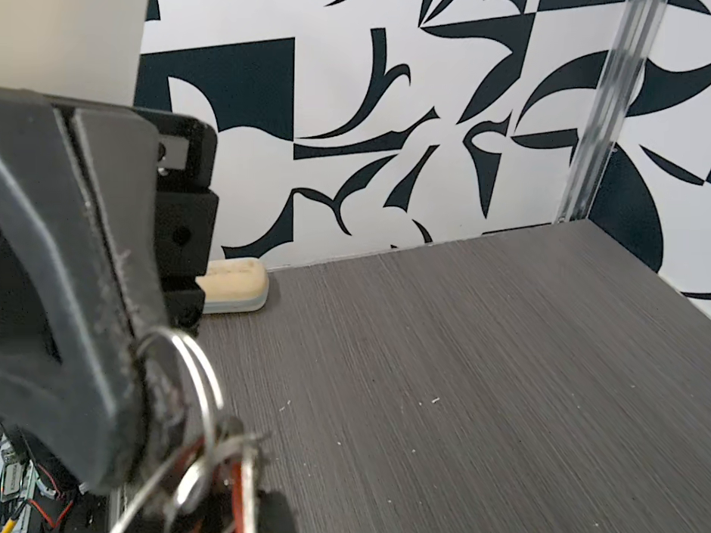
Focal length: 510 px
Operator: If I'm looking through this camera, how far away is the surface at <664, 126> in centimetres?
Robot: Around 78.4 centimetres
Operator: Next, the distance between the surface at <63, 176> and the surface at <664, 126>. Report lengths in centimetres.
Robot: Around 85.0 centimetres
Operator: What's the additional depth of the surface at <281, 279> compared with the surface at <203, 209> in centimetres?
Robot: Around 56.9 centimetres
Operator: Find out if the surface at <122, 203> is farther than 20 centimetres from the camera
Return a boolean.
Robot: False
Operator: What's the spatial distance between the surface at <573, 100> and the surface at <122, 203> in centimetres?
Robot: Around 85.3 centimetres
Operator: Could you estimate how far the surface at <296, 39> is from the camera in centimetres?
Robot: Around 62.7 centimetres
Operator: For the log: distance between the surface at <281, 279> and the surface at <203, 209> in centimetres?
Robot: Around 57.3 centimetres
